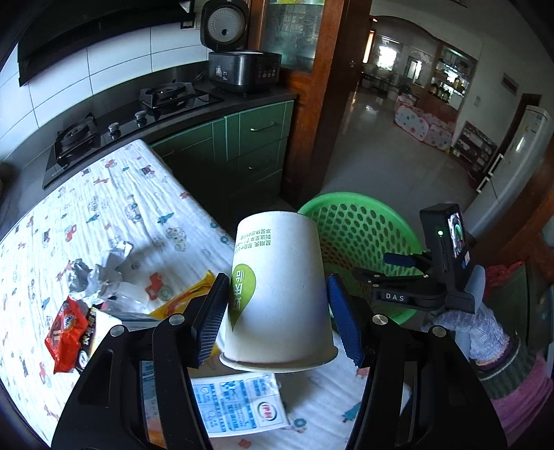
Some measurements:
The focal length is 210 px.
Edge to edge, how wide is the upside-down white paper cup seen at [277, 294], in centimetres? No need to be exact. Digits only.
5
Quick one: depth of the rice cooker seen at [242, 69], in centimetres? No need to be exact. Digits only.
68
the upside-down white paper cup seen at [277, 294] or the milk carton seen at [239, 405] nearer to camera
upside-down white paper cup
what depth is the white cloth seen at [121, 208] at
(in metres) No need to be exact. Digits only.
0.31
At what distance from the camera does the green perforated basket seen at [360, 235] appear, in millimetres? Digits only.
475
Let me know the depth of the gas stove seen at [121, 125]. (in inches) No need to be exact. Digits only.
22
